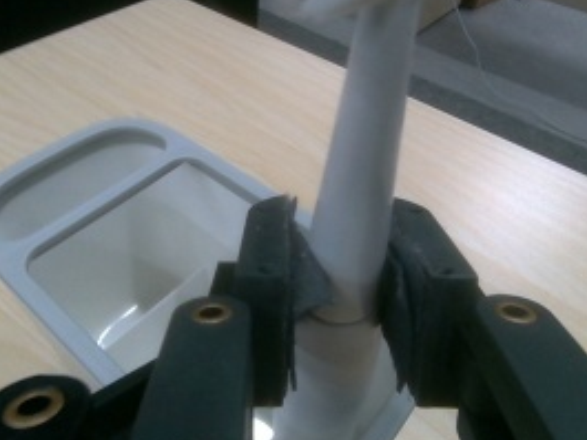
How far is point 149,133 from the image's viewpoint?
0.611ft

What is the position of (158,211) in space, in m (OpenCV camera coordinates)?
(-0.055, -0.004, 0.197)

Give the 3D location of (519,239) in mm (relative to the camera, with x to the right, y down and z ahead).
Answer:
(144, 12, 309)

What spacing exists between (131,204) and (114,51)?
322mm

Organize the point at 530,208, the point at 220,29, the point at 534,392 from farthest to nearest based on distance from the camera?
the point at 220,29 > the point at 530,208 > the point at 534,392

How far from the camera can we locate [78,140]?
0.183 metres

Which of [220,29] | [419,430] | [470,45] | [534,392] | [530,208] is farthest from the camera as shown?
[470,45]

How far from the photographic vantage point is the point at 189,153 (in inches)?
7.05

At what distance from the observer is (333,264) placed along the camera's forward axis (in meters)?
0.085

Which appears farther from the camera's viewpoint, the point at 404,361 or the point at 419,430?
the point at 419,430

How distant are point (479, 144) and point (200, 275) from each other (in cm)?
25.3

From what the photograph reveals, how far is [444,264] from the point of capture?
0.256 ft

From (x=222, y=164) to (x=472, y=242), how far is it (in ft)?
0.638

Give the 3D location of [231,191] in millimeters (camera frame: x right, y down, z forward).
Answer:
(-23, -11, 177)

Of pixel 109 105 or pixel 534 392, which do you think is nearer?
pixel 534 392

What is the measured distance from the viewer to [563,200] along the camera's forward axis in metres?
0.336

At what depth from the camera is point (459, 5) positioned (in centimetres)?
211.9

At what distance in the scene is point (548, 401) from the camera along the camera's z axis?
2.13 inches

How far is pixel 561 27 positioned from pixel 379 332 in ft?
8.001

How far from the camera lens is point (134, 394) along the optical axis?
66 mm

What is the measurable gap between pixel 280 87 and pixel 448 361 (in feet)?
1.199

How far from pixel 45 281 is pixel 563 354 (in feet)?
0.457

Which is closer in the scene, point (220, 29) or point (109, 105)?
point (109, 105)
